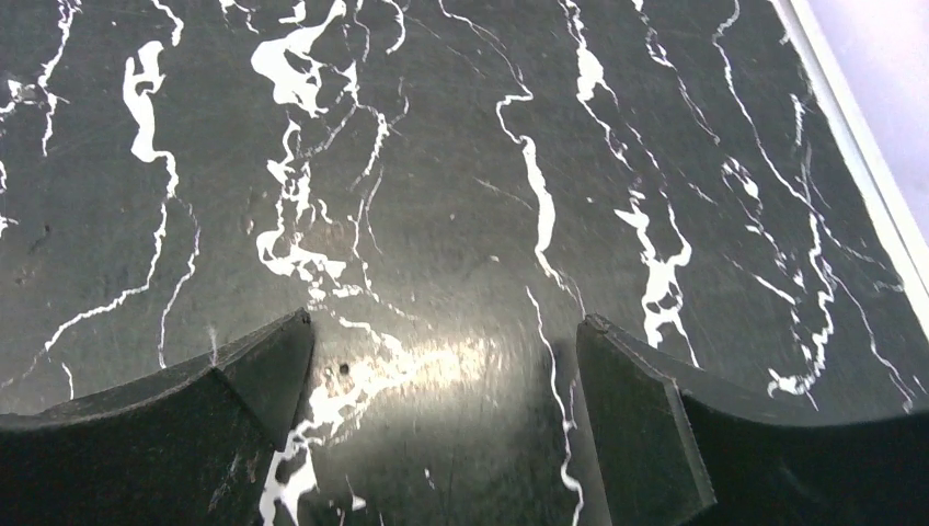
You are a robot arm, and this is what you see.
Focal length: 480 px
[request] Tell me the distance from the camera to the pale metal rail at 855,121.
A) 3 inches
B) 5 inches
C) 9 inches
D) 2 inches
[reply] C)
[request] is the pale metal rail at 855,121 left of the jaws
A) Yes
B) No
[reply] B)
